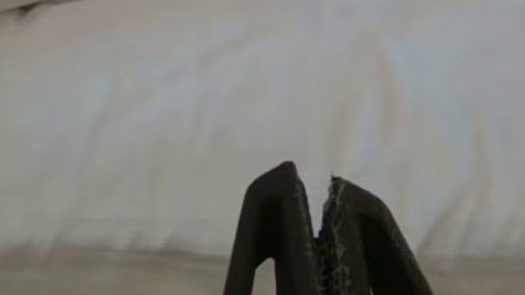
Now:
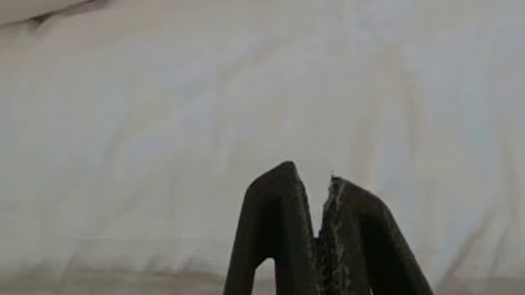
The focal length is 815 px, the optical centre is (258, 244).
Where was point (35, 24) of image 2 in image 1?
[22, 12]
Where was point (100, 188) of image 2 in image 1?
[84, 169]
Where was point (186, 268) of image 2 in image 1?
[167, 246]
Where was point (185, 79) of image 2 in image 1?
[168, 66]
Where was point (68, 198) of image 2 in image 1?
[53, 179]
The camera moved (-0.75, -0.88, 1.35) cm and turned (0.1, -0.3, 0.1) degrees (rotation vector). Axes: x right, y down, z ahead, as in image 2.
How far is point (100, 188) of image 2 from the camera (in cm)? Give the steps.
In image 1: (84, 169)
Lens distortion: small
Corrected for the turn = (84, 169) rotated by (-0.1, 0.3, -0.1) degrees = (88, 171)
Shift in y = 171 - 188 = -17 px
Pixels from centre = 171 - 244 = -73 px
Depth = (focal length · move down - pixels from centre · move ahead) / shift = (815 · (-0.88) - (-73) · 1.35) / (-17) = (-717.2 - (-98.55)) / (-17) = -618.65 / (-17) = 36.4 cm
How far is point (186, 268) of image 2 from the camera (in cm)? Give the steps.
In image 1: (167, 246)
Lens distortion: small
Corrected for the turn = (167, 246) rotated by (-0.1, 0.3, -0.1) degrees = (171, 248)
Shift in y = 248 - 268 = -20 px
Pixels from centre = 248 - 244 = 4 px
Depth = (focal length · move down - pixels from centre · move ahead) / shift = (815 · (-0.88) - 4 · 1.35) / (-20) = (-717.2 - 5.4) / (-20) = -722.6 / (-20) = 36.1 cm
